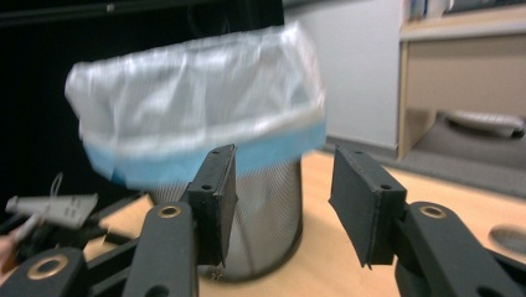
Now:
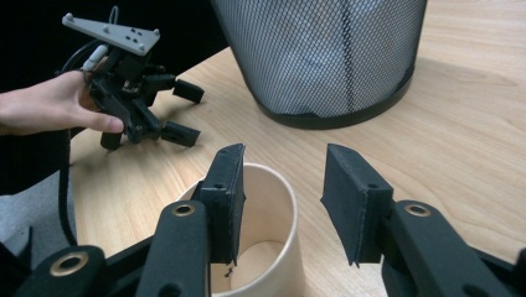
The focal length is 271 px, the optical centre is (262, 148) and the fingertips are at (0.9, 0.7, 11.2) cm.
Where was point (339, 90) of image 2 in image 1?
[242, 259]
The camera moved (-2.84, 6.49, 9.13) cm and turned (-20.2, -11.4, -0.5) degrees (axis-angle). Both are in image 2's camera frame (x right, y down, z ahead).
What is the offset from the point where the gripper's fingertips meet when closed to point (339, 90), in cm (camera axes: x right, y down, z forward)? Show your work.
Match in image 1: (242, 259)
Lens distortion: small
With the camera's turn undone = (242, 259) rotated by (20.2, 11.4, 0.5) degrees = (296, 158)
Parallax in y = 158 − 90 = 68 px
Pixels from centre = 158 − 148 = 10 px
Depth = (focal length × move down − pixels from centre × move ahead) / parallax = (271 × 6.49 − 10 × 9.13) / 68 = (1758.79 − 91.3) / 68 = 1667.49 / 68 = 24.5 cm
Right of the camera = (x − centre x) × depth / focal length = (339 − 262) × 24.5 / 271 = 7.0 cm
Down from the camera = (y − centre y) × depth / focal length = (90 − 148) × 24.5 / 271 = -5.2 cm
From the fingertips = (right, down, depth) − fingertips = (7.0, -5.2, 24.5) − (0.9, 0.7, 11.2) = (6.1, -5.9, 13.3) cm
Would the fingertips close on that exact spot? no
